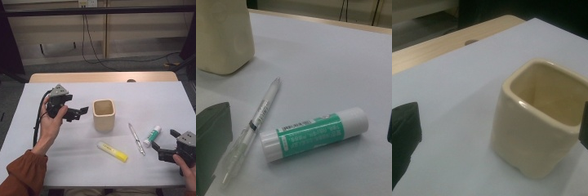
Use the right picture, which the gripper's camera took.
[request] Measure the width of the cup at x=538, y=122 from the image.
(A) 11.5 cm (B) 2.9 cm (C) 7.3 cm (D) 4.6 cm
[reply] C
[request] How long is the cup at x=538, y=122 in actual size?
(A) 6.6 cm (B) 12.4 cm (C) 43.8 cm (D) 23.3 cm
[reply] B
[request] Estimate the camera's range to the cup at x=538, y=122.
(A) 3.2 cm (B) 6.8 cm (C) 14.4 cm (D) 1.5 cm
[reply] C
